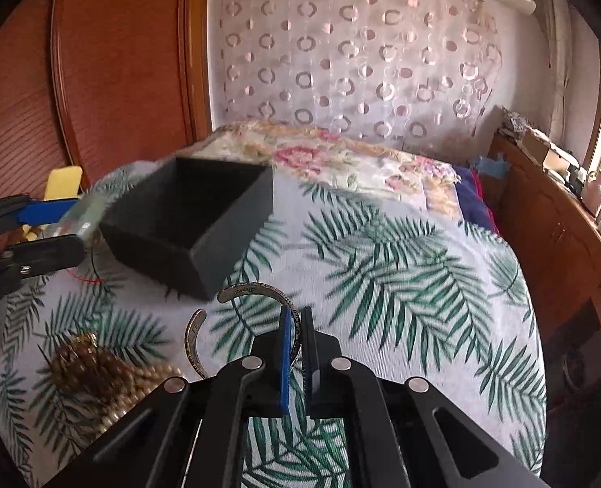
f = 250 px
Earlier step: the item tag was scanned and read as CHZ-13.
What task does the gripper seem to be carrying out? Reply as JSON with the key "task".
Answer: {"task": "handling an open cuff bracelet, perhaps to put it in a box"}
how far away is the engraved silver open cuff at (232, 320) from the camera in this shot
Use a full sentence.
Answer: From the lens, the engraved silver open cuff at (232, 320) is about 6.7 inches away.
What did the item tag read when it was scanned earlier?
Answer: The item tag read CHZ-13.
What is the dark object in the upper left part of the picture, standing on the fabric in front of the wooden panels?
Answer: It is an open black box.
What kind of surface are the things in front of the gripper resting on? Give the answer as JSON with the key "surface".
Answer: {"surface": "a white cloth with a green leaf print"}
